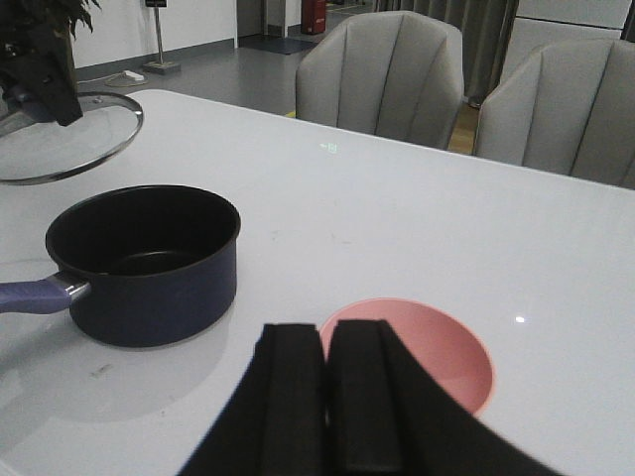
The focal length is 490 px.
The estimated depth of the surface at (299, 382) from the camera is 0.086 m.
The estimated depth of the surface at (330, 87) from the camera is 1.415 m.
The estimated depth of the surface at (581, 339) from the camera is 0.487 m.
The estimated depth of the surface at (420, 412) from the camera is 0.076 m.
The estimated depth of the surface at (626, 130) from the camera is 1.125 m.
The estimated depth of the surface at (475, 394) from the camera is 0.366 m.
